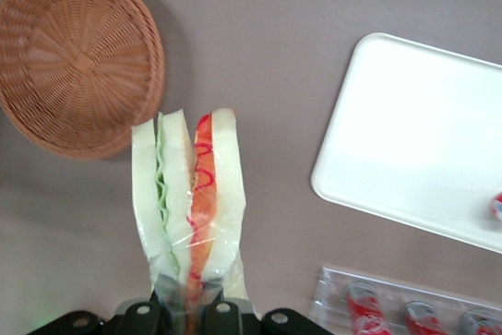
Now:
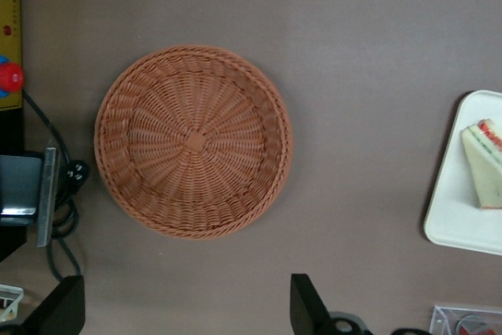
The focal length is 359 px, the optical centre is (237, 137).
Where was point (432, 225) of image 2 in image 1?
[320, 178]
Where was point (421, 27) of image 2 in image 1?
out of view
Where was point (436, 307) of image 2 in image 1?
[325, 269]
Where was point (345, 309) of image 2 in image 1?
hidden
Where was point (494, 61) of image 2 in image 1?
[400, 3]
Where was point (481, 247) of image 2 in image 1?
[375, 210]
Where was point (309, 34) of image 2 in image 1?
out of view
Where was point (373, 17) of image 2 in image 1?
out of view
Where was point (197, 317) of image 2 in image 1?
[88, 241]
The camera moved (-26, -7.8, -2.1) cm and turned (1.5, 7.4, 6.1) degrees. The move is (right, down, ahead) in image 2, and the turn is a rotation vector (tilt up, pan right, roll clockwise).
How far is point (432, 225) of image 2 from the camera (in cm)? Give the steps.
Match in image 1: (320, 178)
Lens distortion: small
Corrected for the turn = (320, 178) rotated by (-1.5, -7.4, -6.1) degrees = (277, 180)
Parallax in x = 277 - 432 = -155 px
Pixels from centre = 277 - 237 = 40 px
Depth = (focal length * move right - pixels from centre * move ahead) / parallax = (359 * (-26) - 40 * (-2.1)) / (-155) = (-9334 - (-84)) / (-155) = -9250 / (-155) = 59.7 cm
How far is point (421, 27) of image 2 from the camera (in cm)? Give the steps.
Match in image 1: out of view, so can't triangulate
Depth: about 55.0 cm
